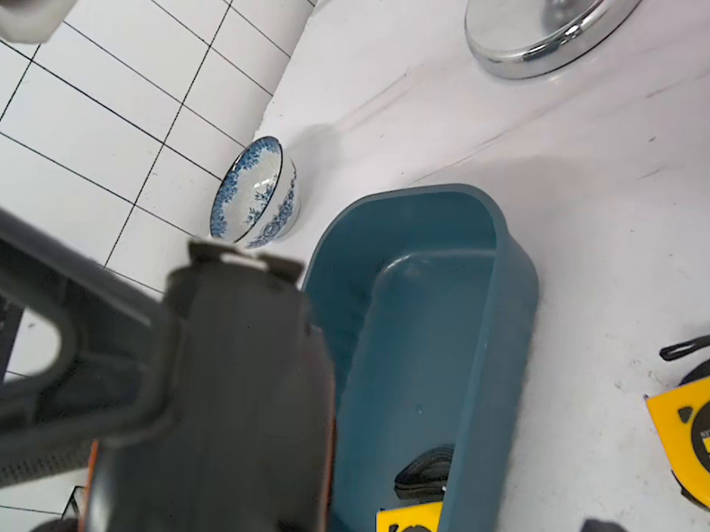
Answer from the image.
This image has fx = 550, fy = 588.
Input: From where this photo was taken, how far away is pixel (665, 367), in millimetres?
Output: Close to 282 millimetres.
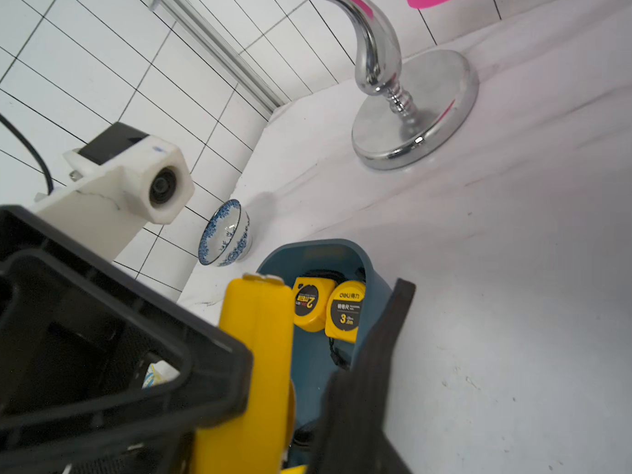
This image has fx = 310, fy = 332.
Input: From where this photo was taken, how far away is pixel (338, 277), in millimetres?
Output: Close to 351 millimetres.
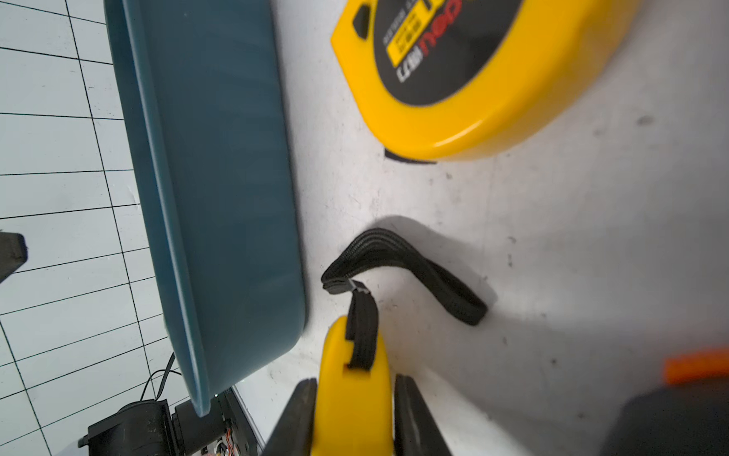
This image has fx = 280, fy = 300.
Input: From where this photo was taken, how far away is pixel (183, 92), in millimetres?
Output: Close to 111 millimetres.
